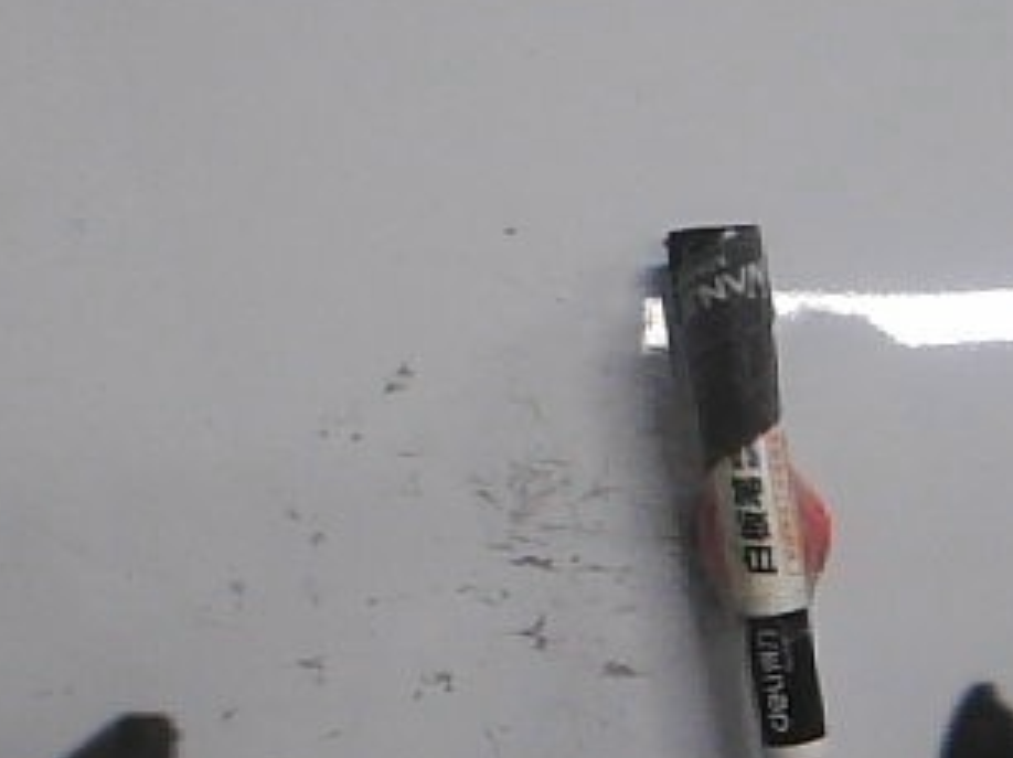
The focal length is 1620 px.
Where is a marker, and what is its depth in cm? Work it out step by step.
Location: (720, 296)
Edges: (714, 561), (818, 540)
Size in pixels = sqrt((818 - 714)**2 + (561 - 540)**2) = 106 px
Actual size ~ 2.3 cm
Distance = focal length * actual size / size in pixels = 1620 * 2.3 / 106 = 35.2 cm
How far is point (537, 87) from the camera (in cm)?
35.9
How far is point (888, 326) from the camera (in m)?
0.367
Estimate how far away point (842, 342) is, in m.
0.367
